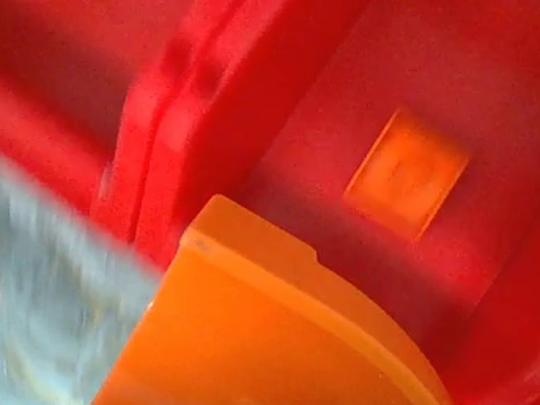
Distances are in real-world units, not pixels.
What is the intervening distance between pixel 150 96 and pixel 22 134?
0.202ft

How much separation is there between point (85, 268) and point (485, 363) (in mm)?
150

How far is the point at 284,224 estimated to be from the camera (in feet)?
0.76

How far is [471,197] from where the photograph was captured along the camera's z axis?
225 millimetres

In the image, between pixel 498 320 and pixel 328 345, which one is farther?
pixel 498 320

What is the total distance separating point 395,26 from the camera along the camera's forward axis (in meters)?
0.24

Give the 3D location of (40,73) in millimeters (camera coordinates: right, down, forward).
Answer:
(-86, -48, 248)

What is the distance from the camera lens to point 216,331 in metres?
0.07

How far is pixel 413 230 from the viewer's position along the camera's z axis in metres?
0.22

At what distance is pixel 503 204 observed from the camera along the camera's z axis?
8.77 inches

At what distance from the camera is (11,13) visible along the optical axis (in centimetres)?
25.2

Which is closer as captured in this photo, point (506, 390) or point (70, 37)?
point (506, 390)

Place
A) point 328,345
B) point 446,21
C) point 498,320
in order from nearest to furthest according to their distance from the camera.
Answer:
point 328,345 → point 498,320 → point 446,21

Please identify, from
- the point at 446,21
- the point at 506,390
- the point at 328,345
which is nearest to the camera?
the point at 328,345

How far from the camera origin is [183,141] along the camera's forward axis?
0.16 m

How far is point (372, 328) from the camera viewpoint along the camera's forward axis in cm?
6.7

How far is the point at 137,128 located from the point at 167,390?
10.5cm

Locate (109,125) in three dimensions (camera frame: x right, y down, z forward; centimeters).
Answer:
(-5.9, -2.8, 24.3)

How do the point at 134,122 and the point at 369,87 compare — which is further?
the point at 369,87

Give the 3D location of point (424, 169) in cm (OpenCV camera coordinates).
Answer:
(5.7, -1.2, 22.2)

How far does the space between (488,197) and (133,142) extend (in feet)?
0.43

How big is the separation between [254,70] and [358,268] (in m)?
0.09

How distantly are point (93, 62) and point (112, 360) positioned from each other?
11.3cm
